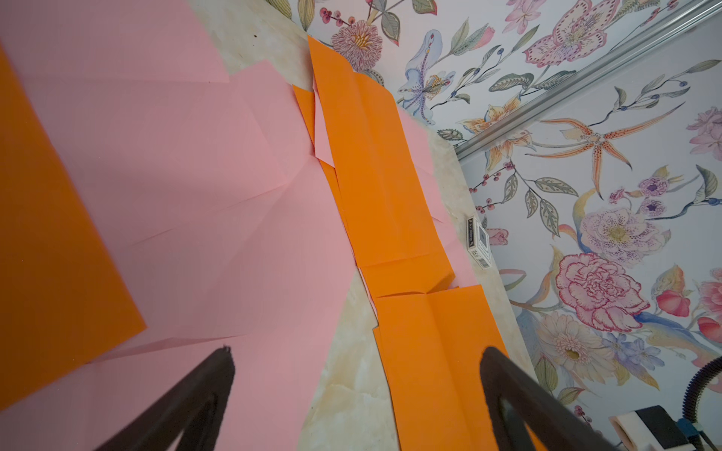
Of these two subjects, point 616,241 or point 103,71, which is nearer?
point 103,71

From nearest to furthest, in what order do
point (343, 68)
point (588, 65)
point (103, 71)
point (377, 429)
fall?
1. point (103, 71)
2. point (377, 429)
3. point (343, 68)
4. point (588, 65)

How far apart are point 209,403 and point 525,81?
2.442 feet

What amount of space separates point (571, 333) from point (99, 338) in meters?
0.766

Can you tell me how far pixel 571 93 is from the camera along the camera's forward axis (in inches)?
23.55

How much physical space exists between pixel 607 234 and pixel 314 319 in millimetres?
661

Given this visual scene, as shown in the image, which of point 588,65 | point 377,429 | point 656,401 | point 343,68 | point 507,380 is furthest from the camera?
point 588,65

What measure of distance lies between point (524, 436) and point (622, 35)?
77.3 centimetres

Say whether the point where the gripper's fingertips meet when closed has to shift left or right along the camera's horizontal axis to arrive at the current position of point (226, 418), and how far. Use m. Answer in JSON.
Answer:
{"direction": "left", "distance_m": 0.077}

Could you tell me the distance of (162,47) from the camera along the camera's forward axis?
20.1 cm

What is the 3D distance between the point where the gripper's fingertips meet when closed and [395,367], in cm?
18.7

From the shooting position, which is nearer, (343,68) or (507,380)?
(507,380)

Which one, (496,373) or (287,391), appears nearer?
(496,373)

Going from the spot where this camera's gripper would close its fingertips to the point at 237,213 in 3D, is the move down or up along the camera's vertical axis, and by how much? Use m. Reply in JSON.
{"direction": "up", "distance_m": 0.055}

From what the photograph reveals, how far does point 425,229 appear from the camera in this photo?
0.400 m

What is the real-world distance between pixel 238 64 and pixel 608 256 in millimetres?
744

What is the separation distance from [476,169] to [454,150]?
0.098 meters

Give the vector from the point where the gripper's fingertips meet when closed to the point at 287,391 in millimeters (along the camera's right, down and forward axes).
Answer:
(-49, 61, 80)

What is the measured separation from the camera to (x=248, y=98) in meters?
0.247

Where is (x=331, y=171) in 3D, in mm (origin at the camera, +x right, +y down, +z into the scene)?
(-30, -52, 290)

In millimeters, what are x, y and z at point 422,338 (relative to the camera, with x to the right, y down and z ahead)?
(76, 130, 297)

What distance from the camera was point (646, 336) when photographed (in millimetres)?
487

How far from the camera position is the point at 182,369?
0.141 m

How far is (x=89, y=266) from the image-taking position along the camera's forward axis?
0.422 feet

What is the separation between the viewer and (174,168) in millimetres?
174

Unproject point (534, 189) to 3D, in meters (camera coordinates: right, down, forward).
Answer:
(0.449, -0.072, 0.642)

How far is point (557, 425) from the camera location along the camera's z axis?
0.061 m
